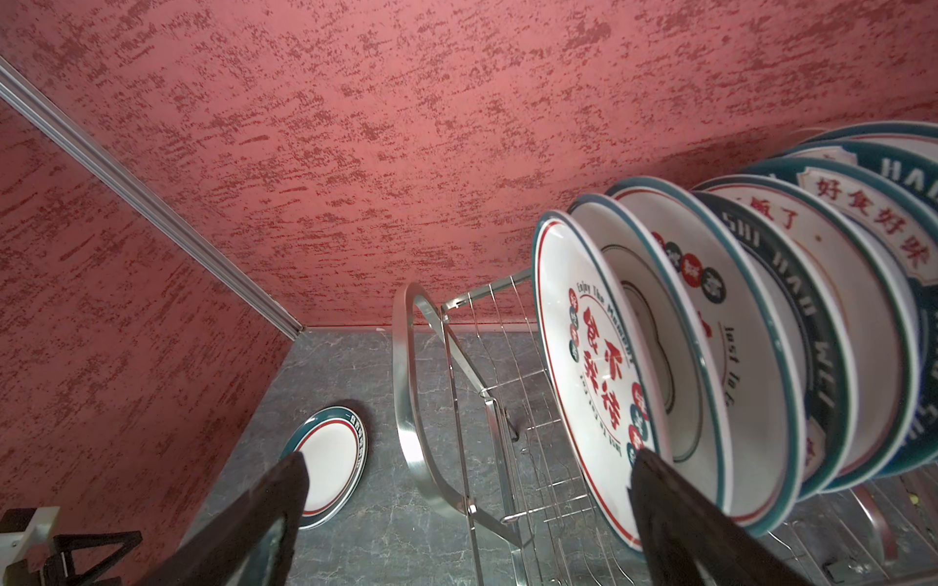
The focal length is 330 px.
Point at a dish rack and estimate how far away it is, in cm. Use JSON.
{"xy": [532, 515], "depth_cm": 48.9}
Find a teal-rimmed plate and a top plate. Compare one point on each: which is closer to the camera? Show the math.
Teal-rimmed plate: pixel (330, 440), depth ≈ 66.8 cm
Top plate: pixel (601, 369), depth ≈ 21.9 cm
Comparison: 21.9 < 66.8
Closer to the camera: top plate
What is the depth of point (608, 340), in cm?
19.8
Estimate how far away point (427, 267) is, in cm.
64.5
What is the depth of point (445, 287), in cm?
68.0
